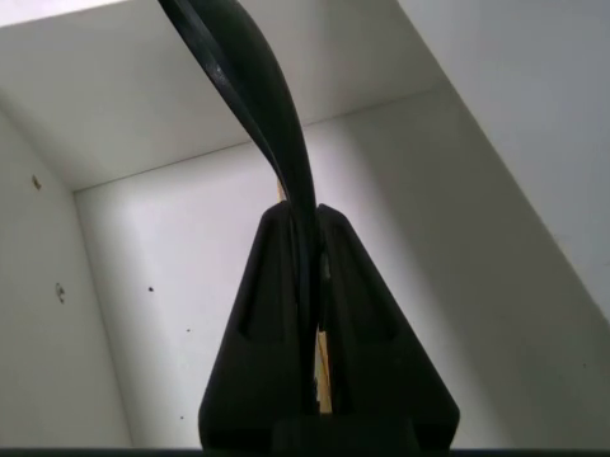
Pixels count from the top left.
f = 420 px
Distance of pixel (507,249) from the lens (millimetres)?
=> About 305 millimetres from the camera.
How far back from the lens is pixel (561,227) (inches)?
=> About 4.3 inches.
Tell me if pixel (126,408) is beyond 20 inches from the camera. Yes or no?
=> no
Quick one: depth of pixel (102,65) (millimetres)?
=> Estimated at 195 millimetres.
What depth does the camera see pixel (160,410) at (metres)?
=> Maybe 0.242 metres.
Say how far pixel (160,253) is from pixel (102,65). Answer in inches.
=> Best guess: 4.9 inches.
